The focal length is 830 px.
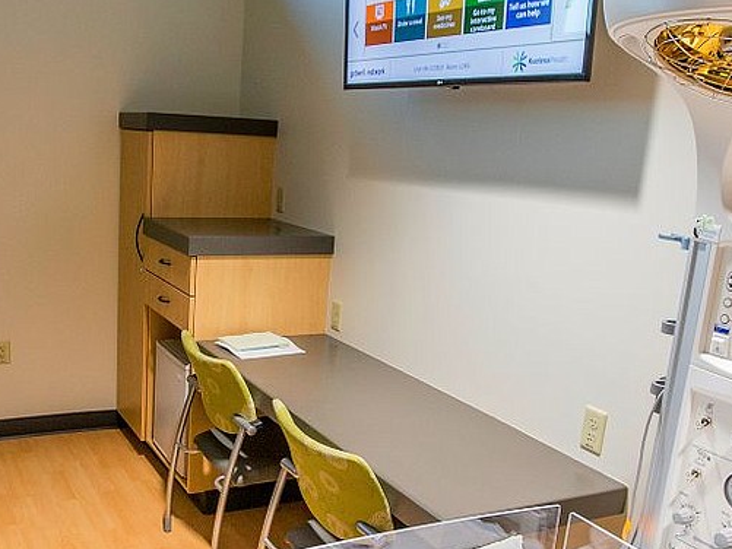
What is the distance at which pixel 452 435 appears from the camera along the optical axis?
7.05ft

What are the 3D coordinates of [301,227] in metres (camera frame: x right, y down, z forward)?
(-0.27, -0.19, 3.39)

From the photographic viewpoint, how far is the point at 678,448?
125cm

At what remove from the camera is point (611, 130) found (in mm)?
1994

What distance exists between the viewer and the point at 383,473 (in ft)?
6.09

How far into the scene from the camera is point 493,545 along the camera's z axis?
1.20 m

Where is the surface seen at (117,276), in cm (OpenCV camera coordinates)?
(-117, 1, 382)

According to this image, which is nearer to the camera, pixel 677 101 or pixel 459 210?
pixel 677 101

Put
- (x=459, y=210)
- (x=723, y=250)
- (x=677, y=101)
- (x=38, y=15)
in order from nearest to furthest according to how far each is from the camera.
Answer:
(x=723, y=250), (x=677, y=101), (x=459, y=210), (x=38, y=15)

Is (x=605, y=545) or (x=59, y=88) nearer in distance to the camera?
(x=605, y=545)

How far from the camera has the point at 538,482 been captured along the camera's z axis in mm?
1883

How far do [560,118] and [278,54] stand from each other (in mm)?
1774

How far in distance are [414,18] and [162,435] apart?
1867 mm

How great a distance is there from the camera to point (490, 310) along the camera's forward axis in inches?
92.6

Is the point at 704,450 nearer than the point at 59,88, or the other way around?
the point at 704,450

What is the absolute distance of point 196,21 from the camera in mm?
3806

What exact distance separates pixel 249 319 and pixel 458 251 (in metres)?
0.91

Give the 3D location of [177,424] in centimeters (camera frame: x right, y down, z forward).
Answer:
(-72, 57, 309)

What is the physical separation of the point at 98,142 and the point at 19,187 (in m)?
0.40

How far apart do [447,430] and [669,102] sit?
0.95 m

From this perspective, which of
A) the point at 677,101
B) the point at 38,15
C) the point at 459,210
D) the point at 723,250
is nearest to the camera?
the point at 723,250

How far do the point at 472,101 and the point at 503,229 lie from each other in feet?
1.29

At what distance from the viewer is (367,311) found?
2918 millimetres
